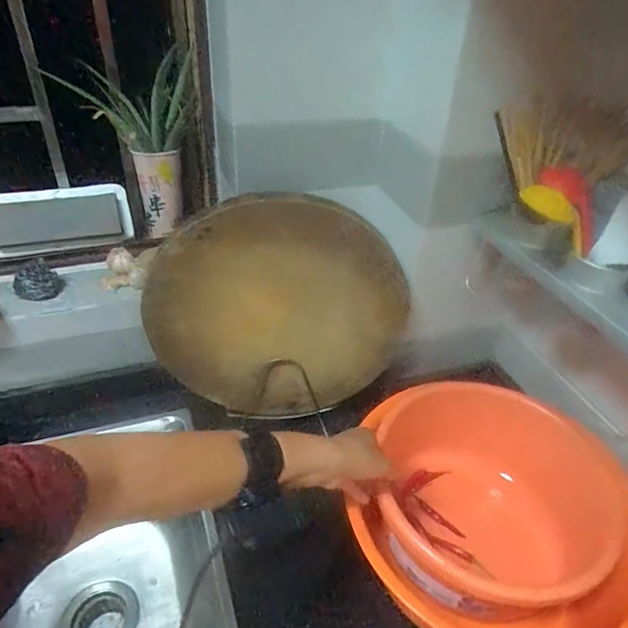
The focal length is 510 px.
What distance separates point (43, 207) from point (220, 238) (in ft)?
1.297

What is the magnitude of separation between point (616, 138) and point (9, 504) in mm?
682

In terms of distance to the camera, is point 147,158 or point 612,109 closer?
point 612,109

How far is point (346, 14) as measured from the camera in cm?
73.7

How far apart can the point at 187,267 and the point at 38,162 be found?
563 millimetres

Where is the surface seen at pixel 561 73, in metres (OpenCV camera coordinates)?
(0.284, -0.276, 0.584)

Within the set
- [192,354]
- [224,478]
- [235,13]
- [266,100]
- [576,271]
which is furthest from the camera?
[266,100]

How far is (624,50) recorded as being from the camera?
0.554m

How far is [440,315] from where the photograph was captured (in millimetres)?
865

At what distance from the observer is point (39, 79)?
2.561 ft

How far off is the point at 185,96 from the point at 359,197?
351mm

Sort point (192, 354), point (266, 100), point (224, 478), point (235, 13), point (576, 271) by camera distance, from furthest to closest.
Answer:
1. point (266, 100)
2. point (192, 354)
3. point (235, 13)
4. point (576, 271)
5. point (224, 478)

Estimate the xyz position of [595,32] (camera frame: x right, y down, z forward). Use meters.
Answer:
(0.307, -0.307, 0.553)

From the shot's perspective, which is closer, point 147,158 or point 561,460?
point 561,460

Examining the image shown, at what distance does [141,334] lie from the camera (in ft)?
2.613

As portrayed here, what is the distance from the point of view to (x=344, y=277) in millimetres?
704

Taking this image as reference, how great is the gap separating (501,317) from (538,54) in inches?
16.32

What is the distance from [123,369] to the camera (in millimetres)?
816

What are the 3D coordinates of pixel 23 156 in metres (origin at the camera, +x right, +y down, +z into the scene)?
(-0.568, -0.308, 0.992)

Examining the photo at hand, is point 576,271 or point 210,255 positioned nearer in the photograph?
point 576,271

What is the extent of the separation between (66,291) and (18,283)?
0.064m

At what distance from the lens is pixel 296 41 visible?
76.4cm

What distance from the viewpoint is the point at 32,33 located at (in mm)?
667
